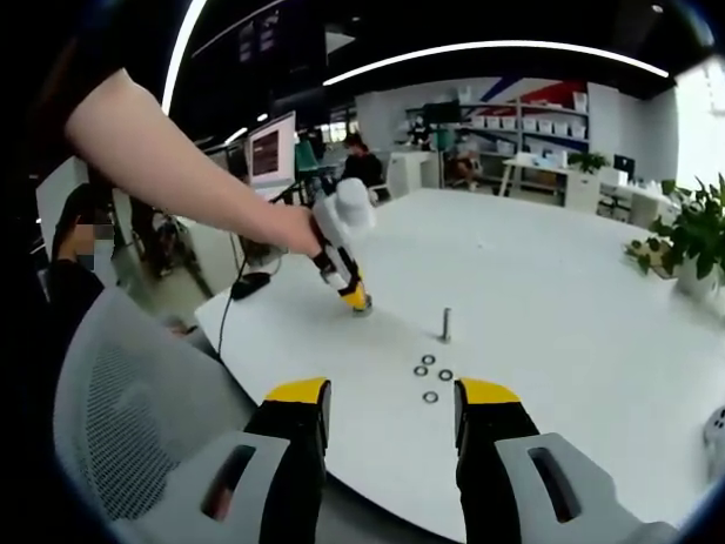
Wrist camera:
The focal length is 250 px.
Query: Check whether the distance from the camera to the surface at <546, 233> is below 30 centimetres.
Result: No.
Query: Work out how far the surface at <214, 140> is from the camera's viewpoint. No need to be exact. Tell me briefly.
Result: About 458 centimetres.
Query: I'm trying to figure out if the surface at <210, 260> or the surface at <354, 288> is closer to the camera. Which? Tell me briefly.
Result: The surface at <354, 288> is closer to the camera.
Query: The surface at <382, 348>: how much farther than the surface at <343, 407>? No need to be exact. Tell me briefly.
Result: By about 8 centimetres.
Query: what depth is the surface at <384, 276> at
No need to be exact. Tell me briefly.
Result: I'd say 53 centimetres.
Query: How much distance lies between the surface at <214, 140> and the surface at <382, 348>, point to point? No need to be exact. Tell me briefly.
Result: I get 646 centimetres.
